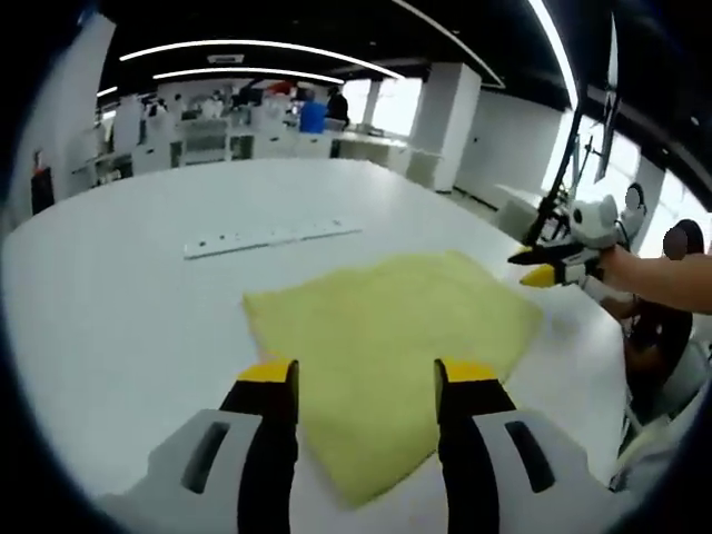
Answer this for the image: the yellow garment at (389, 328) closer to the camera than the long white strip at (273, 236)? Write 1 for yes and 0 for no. 1
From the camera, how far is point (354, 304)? Approx. 249 millimetres.
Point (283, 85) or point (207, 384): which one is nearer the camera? Point (207, 384).
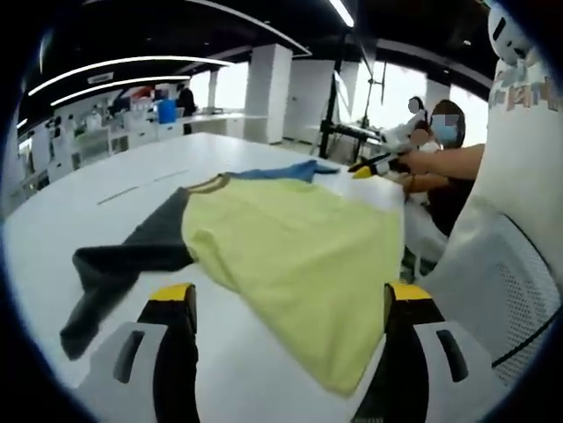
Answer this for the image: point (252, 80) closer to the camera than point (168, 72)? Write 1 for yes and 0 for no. 1
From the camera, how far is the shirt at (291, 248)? Approx. 253 millimetres.
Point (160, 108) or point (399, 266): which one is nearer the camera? Point (399, 266).
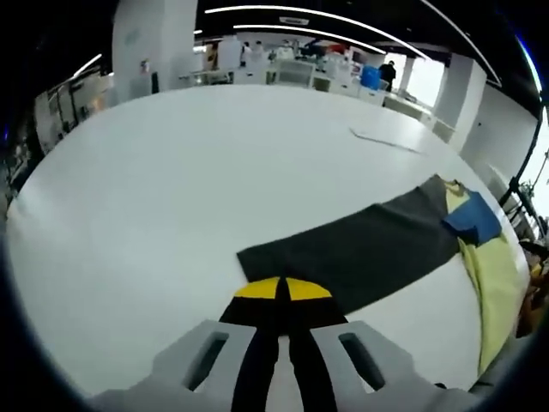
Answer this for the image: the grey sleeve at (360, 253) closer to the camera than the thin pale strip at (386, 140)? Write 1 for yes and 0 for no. 1
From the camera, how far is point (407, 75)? Approx. 3476 millimetres.
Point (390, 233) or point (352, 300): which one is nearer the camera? Point (352, 300).
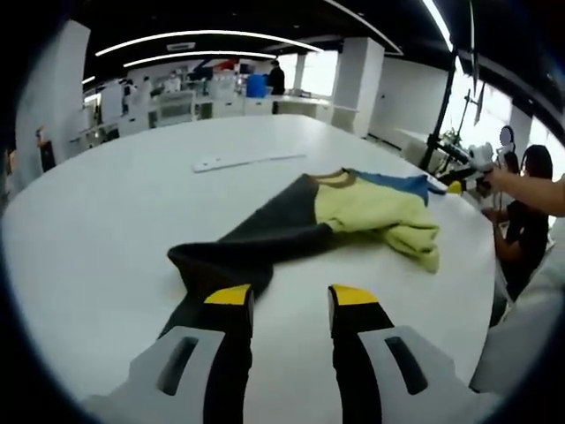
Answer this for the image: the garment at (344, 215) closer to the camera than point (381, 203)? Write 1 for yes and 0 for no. 1
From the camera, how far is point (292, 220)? Approx. 261 millimetres.
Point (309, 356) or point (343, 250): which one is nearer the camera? Point (309, 356).
